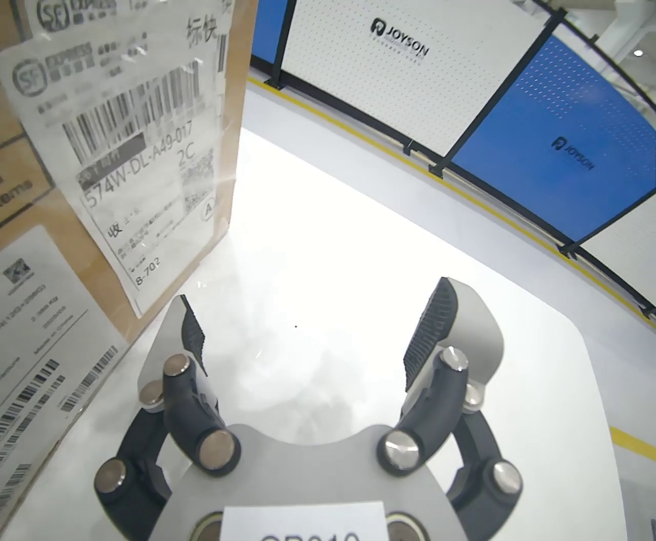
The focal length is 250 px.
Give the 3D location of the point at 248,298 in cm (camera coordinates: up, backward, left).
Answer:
(-2.3, -18.5, 5.4)

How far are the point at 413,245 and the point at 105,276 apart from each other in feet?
0.89

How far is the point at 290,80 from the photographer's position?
6.150 feet

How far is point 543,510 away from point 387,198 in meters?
1.48

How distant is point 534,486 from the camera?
6.74 inches

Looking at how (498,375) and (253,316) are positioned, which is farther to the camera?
(498,375)

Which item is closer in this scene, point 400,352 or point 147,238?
point 147,238

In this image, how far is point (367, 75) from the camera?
5.674ft

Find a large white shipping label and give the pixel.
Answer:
[144, 153]

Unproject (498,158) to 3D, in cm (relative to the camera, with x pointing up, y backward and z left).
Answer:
(87.2, -188.0, -139.6)

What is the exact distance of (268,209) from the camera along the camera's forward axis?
24.1cm

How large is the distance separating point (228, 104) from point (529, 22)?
2227 mm

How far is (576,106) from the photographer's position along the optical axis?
4.889ft

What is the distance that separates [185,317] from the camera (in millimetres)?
105

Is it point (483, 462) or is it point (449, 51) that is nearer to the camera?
point (483, 462)

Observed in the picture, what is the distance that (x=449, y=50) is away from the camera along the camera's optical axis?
1.50 metres

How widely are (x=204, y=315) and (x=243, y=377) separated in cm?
4.8

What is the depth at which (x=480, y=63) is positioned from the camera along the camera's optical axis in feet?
4.93
